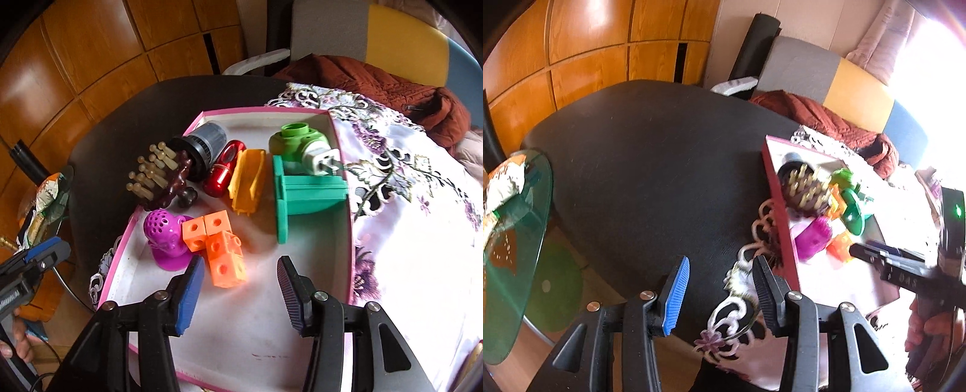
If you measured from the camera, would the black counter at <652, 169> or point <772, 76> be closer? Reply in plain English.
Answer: Looks like the black counter at <652, 169>.
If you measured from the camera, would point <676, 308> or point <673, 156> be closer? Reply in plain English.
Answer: Looks like point <676, 308>.
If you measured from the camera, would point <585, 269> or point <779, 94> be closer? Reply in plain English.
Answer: Looks like point <585, 269>.
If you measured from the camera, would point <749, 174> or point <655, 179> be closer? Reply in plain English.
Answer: Looks like point <655, 179>.
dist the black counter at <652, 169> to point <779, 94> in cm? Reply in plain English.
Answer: roughly 78.6 centimetres
